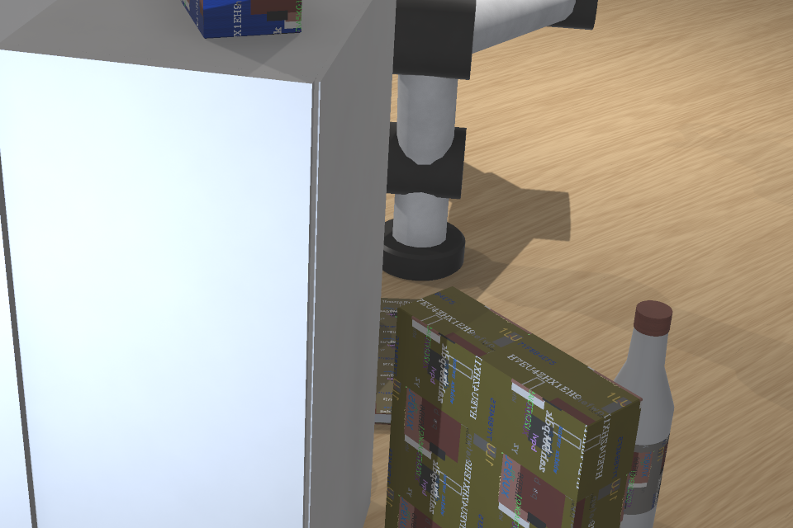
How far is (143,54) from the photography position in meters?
0.78

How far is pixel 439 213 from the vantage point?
1589mm

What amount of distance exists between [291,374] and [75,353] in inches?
5.66

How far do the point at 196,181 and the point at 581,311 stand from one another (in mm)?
840

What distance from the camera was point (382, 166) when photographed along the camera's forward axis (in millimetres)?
1041

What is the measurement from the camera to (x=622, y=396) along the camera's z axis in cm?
92.3

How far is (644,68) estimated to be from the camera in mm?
2304

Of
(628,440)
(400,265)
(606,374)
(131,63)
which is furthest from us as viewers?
(400,265)

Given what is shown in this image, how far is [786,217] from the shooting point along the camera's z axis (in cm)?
180.9

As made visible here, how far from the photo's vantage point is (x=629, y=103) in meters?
2.15

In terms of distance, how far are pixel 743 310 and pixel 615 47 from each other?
3.040ft

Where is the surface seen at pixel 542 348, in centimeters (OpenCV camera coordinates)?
(10.6, 6.2, 97.3)

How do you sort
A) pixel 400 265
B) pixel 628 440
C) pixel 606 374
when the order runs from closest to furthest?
pixel 628 440, pixel 606 374, pixel 400 265

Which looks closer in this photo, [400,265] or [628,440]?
[628,440]

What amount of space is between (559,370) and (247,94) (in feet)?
1.06

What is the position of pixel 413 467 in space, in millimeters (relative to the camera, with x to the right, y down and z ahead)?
(13, 161, 1060)

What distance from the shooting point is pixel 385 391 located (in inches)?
53.82

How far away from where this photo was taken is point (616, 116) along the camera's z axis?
6.888ft

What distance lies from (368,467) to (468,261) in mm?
512

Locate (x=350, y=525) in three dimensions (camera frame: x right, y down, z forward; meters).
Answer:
(-0.038, 0.219, 1.116)

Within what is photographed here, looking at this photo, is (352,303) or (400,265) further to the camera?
(400,265)

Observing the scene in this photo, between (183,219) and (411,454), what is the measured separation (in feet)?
1.10
